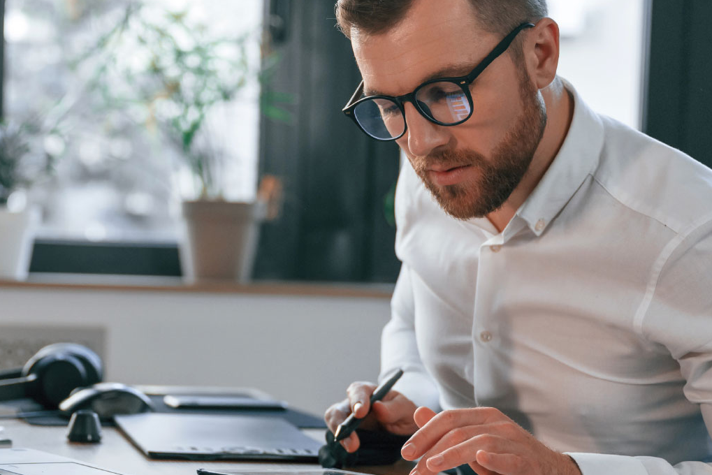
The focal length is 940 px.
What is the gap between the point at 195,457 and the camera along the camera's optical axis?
3.66 ft

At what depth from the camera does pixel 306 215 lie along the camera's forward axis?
2.71 metres

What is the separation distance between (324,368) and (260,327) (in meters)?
0.19

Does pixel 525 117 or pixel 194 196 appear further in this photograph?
pixel 194 196

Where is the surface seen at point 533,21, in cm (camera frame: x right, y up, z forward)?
(23, 28, 122)

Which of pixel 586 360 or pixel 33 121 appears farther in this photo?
pixel 33 121

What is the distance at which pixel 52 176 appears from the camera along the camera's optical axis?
259 cm

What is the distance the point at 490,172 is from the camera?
4.00 feet

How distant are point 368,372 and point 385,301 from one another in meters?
0.19

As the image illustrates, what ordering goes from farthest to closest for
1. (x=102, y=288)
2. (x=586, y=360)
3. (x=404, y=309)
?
(x=102, y=288) > (x=404, y=309) > (x=586, y=360)

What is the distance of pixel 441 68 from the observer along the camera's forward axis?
1.13 metres

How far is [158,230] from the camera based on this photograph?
267 cm

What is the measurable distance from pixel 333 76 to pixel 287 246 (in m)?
0.50

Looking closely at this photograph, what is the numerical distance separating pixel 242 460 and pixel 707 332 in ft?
1.82

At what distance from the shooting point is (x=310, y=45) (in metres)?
2.67

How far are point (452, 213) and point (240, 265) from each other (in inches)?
50.2

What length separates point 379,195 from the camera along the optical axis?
270 cm

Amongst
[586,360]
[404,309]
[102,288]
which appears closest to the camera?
[586,360]

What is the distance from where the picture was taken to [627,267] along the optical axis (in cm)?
119

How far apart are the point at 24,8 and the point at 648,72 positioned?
5.53 feet

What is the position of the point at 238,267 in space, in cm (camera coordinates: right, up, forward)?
(-31, -8, 246)

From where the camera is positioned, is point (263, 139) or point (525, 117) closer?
point (525, 117)

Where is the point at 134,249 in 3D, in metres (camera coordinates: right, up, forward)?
(-0.63, -0.03, 2.64)
